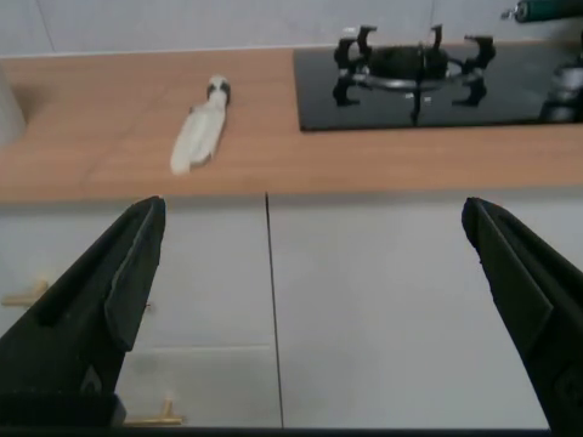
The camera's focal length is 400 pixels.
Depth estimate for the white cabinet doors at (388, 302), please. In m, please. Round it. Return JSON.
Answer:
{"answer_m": 0.47}
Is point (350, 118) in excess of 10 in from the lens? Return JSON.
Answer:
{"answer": true}
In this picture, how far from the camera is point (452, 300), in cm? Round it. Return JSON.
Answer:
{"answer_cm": 47}
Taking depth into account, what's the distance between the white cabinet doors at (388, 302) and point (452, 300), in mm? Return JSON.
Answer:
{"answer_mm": 77}
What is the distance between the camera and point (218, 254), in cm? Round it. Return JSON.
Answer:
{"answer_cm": 41}
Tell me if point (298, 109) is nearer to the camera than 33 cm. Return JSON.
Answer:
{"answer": false}
